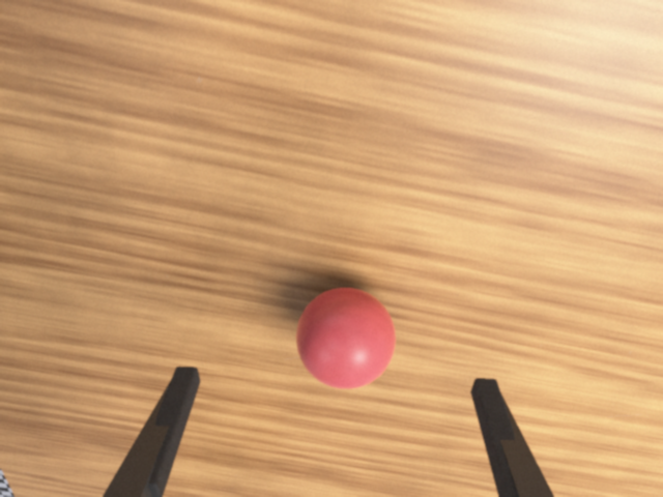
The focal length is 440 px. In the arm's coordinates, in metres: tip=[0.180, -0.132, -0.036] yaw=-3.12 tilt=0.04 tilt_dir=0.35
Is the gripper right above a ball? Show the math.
Ball: pixel (345, 338)
Where the gripper would land: (343, 266)
Gap right in the picture: about 0.003 m
Gap up in the picture: about -0.006 m
Picture right, in the arm's axes = (cos(yaw), sin(yaw)) = (cos(-3.12), sin(-3.12)) = (-1.000, -0.022)
Picture up, in the arm's axes = (-sin(yaw), cos(yaw)) = (0.022, -1.000)
Move = gap right * picture right + gap up * picture up = 0.003 * (-1.000, -0.022) + (-0.006) * (0.022, -1.000) = (-0.003, 0.006) m
Goal = tip + move = (0.180, -0.132) + (-0.003, 0.006) = (0.177, -0.126) m
Distance to move = sqrt((-0.003)^2 + 0.006^2) = 0.007 m
Lined up (within 0.02 m)? 0.007 < 0.02, so yes
